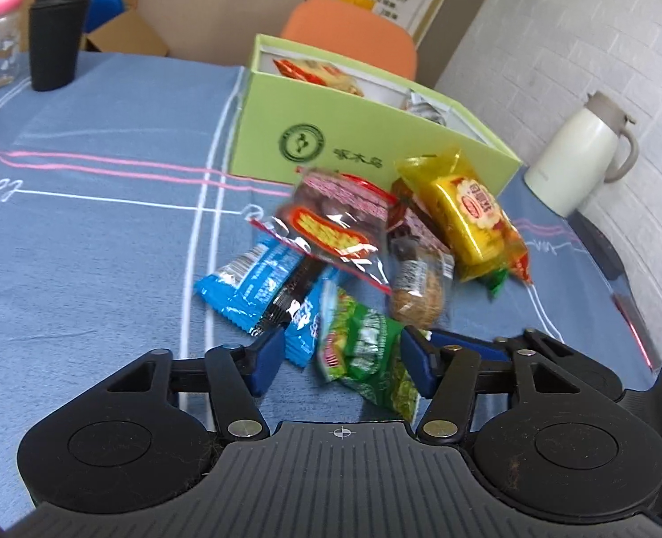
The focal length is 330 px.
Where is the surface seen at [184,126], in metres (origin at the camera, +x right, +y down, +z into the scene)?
(-0.144, -0.137, 0.281)

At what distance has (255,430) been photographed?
64 millimetres

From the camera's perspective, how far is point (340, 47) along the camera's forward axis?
647mm

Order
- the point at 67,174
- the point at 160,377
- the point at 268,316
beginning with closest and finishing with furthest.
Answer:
the point at 160,377
the point at 268,316
the point at 67,174

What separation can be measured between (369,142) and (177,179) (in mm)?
157

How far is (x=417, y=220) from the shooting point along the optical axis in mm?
240

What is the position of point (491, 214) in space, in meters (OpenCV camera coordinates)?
(0.124, -0.042, 0.235)

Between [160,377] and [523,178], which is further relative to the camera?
[523,178]

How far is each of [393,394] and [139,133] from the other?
29.4 cm

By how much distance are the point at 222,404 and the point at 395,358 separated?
0.110 meters

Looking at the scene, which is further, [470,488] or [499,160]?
[499,160]

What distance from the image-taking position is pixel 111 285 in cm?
15.9

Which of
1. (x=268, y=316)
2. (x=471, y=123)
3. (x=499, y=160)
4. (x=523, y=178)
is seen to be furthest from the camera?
(x=523, y=178)

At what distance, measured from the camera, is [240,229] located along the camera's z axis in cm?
22.4

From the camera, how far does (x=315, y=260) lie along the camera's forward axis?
0.617 ft

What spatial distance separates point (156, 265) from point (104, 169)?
0.109m

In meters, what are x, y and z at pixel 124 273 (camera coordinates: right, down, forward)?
(-0.120, 0.003, 0.167)

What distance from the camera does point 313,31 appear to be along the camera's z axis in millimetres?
610

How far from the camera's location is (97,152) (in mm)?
215

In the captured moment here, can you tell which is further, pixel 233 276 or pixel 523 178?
pixel 523 178

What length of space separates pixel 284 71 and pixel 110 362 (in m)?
0.259

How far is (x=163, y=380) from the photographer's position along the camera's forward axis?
0.259 feet

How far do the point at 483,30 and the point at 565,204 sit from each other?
0.744 m
